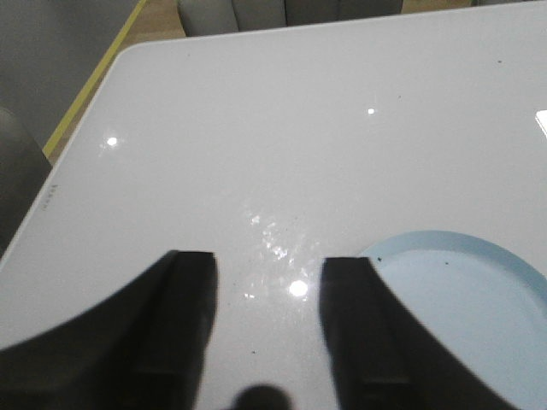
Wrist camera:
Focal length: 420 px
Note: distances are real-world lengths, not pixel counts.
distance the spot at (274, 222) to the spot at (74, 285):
212 mm.
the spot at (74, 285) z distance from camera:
426 mm.
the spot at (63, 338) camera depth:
73 mm.
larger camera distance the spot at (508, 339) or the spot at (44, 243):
The spot at (44, 243).
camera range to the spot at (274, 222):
452 mm.
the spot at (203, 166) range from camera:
529 mm.
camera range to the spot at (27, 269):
448 mm.
